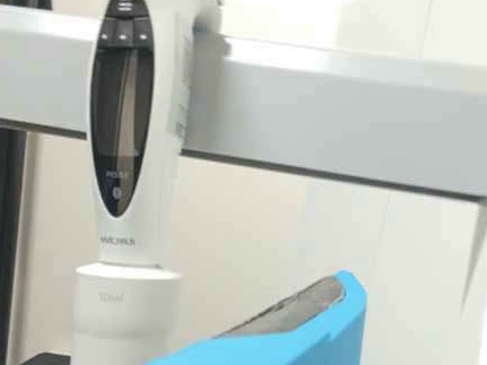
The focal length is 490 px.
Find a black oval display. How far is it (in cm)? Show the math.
Location: (122, 83)
Endpoints: (91, 97), (150, 101)
Size in the image = sqrt((150 - 91)^2 + (101 - 97)^2) = 59 px
True size: about 2.0 cm
Distance from the camera = focal length * true size / size in the image = 490 * 2.0 / 59 = 16.6 cm
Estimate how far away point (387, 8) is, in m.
0.37
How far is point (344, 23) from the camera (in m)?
0.44
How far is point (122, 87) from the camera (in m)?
0.16
